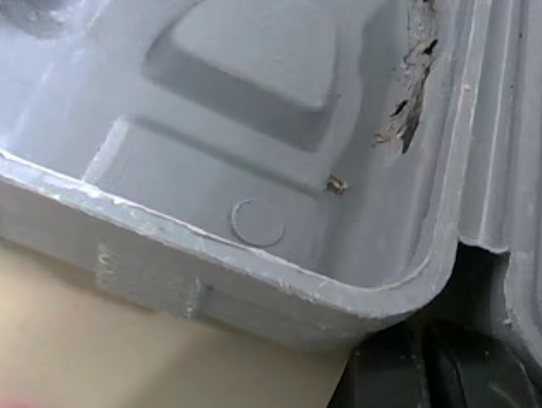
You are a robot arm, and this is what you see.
**distance camera pixel <315, 33>
Round it. Don't use digits.**
twelve centimetres

**Which is the far one, pixel <54, 228> or the grey moulded plastic tool case near <319, 123>?**
the grey moulded plastic tool case near <319, 123>

**Work out how far the grey moulded plastic tool case near <319, 123> is from pixel <214, 312>. Round it. Don't use digits.**
four centimetres

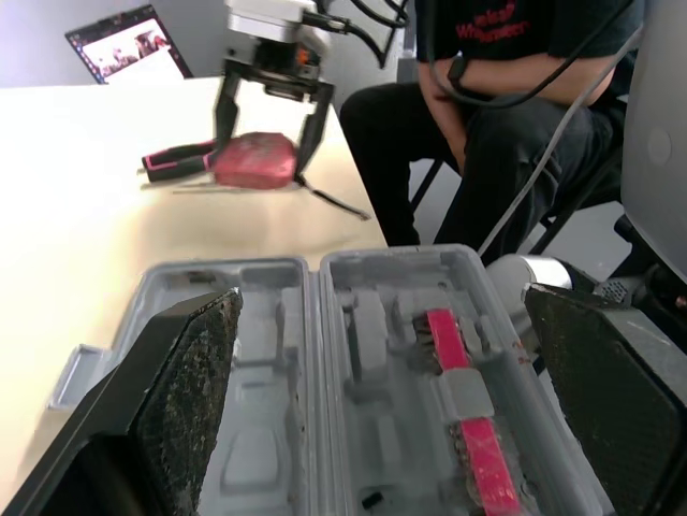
**distance camera the glossier red plastic strip near <472, 446>
Round it. Don't use digits.**
twenty centimetres

**Which is the far one, pixel <258, 73> or pixel <70, 381>?**
pixel <258, 73>

**Work out how far the glossier red plastic strip near <472, 446> is from pixel <574, 378>. Round it. Don't use digits.**
fourteen centimetres

